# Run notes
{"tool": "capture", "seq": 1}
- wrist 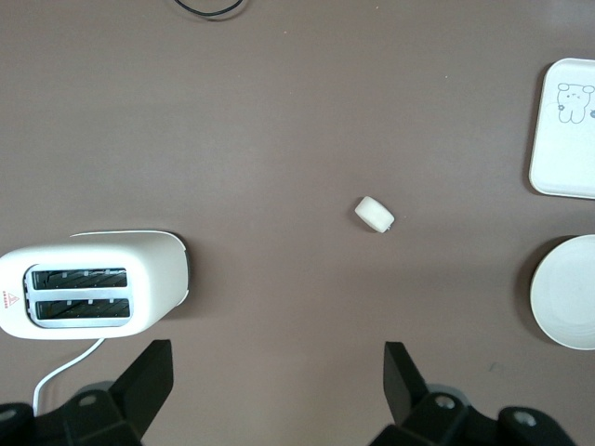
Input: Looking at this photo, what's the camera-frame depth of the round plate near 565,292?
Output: 61.9cm
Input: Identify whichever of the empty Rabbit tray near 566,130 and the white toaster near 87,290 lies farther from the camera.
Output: the empty Rabbit tray
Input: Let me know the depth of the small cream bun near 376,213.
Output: 57.8cm
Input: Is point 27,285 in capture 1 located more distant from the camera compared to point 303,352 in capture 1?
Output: no
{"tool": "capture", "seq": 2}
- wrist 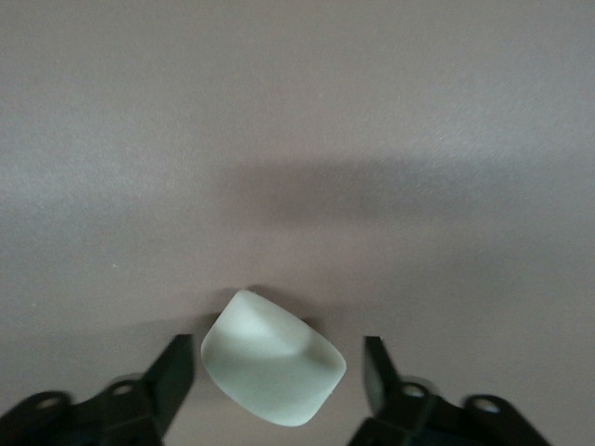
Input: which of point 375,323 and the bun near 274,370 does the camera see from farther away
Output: point 375,323
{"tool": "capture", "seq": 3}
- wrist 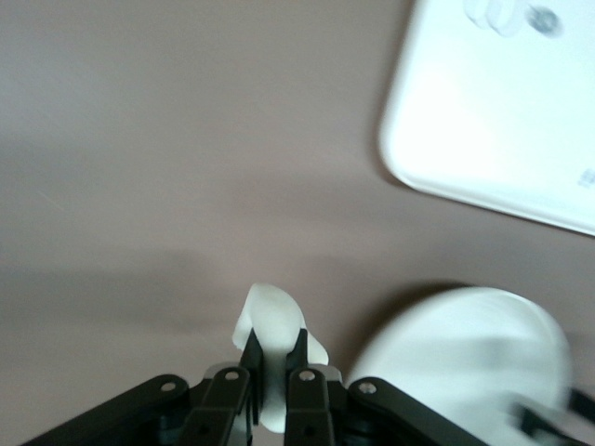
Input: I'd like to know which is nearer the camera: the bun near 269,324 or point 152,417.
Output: point 152,417
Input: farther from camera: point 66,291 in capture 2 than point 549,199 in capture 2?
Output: no
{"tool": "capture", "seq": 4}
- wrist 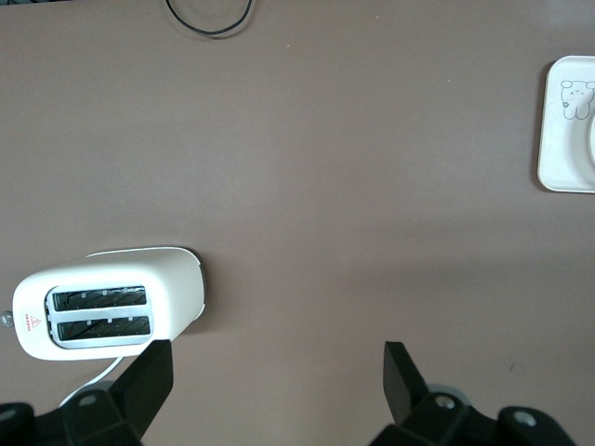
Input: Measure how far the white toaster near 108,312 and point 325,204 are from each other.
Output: 36.3cm
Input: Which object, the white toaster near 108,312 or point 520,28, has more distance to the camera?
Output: point 520,28
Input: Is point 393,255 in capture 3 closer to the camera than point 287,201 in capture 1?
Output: yes
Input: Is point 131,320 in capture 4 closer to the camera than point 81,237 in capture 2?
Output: no
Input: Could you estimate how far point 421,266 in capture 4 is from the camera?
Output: 62.1cm
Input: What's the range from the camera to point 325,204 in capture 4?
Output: 61.6cm
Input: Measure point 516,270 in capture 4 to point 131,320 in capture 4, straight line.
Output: 62.3cm
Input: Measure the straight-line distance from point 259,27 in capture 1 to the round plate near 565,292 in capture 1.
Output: 68.6cm
